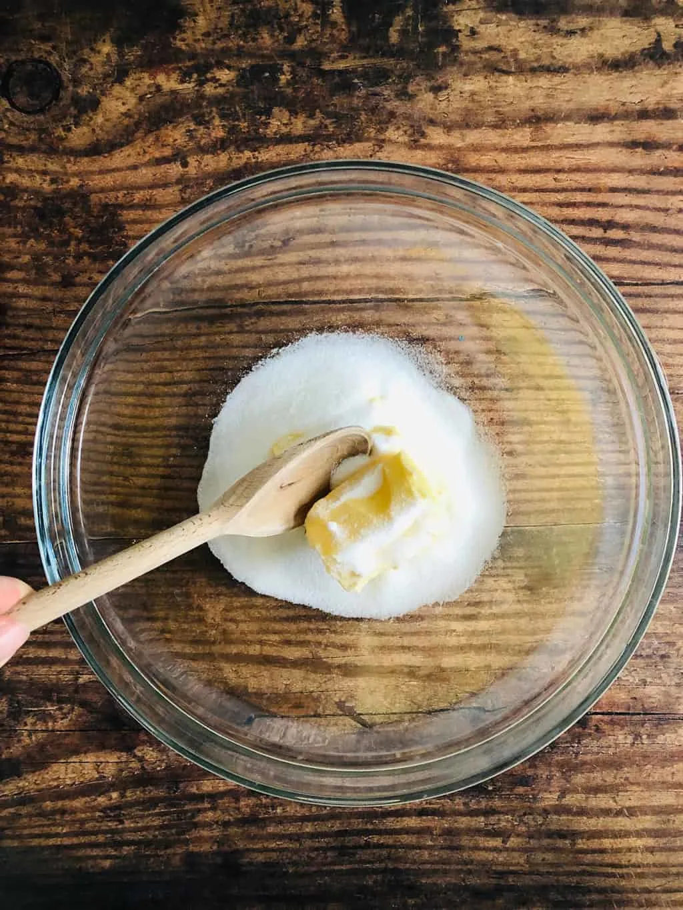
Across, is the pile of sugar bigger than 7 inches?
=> No
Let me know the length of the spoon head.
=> About 3.0 inches.
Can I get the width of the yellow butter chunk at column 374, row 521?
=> Best guess: 1.8 inches.
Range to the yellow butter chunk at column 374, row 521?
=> It's about 19.6 inches away.
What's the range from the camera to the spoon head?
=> The depth is 19.3 inches.
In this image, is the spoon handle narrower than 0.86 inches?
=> Yes
